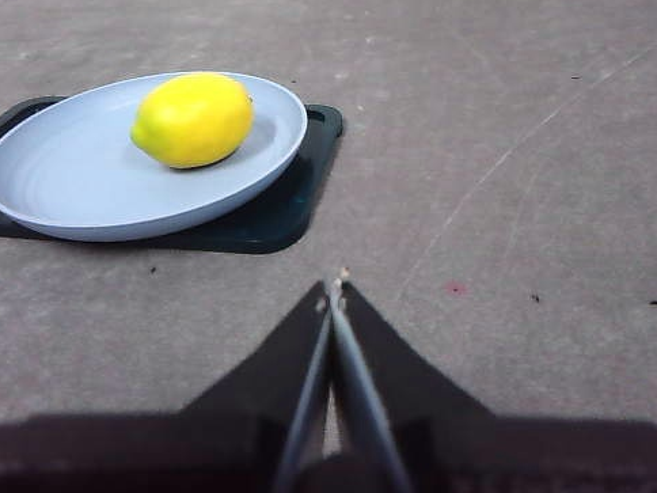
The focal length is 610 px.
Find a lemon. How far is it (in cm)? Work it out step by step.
Location: (193, 120)
Edge pixels: (136, 120), (251, 120)
Size in pixels = 251 − 136 = 115 px
Real size ≈ 6.9 cm
Distance = focal length × real size ÷ size in pixels = 610 × 6.9 ÷ 115 = 36.6 cm
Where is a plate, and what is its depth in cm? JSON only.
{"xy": [67, 173], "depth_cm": 39.8}
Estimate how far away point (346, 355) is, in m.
0.104
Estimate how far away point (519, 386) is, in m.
0.249
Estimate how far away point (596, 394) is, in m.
0.243
